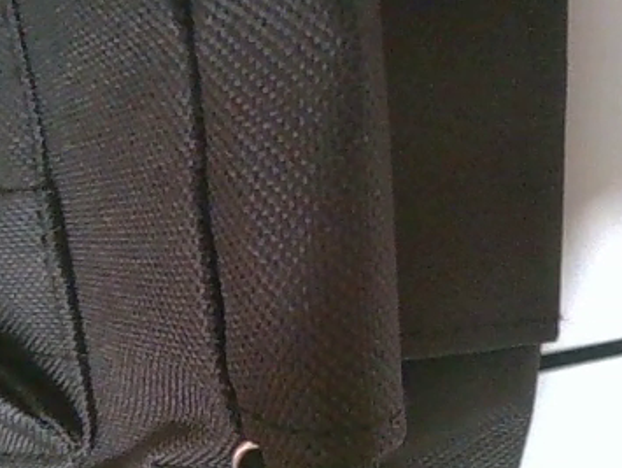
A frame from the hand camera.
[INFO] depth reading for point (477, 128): 124 millimeters.
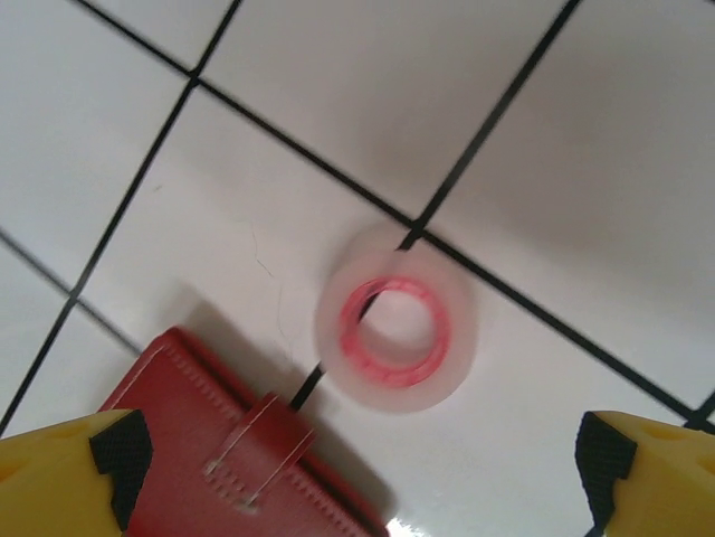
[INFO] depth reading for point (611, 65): 130 millimeters.
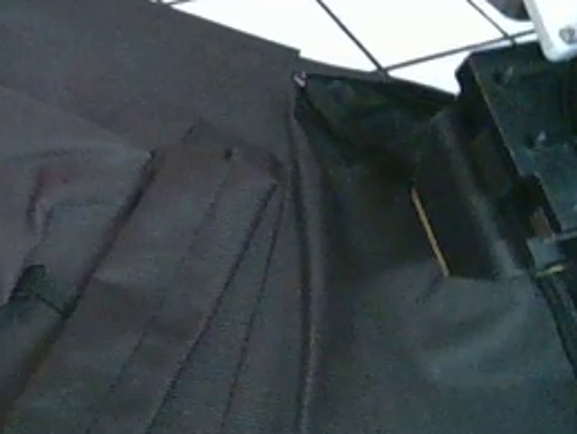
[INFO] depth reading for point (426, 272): 379 millimeters.
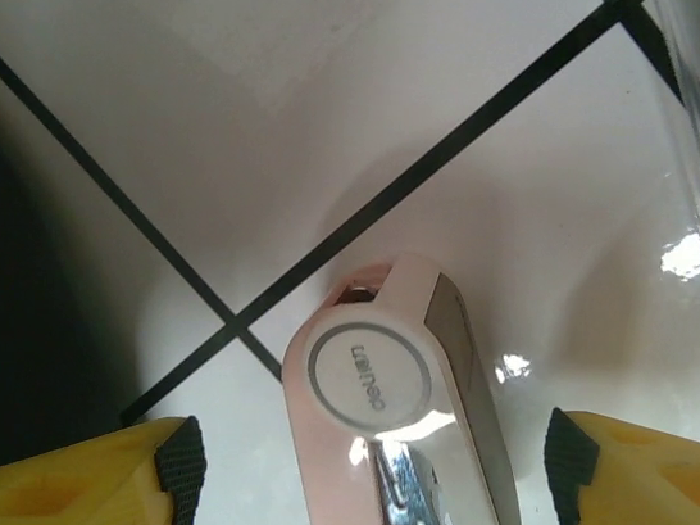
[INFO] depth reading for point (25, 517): 62 millimeters.
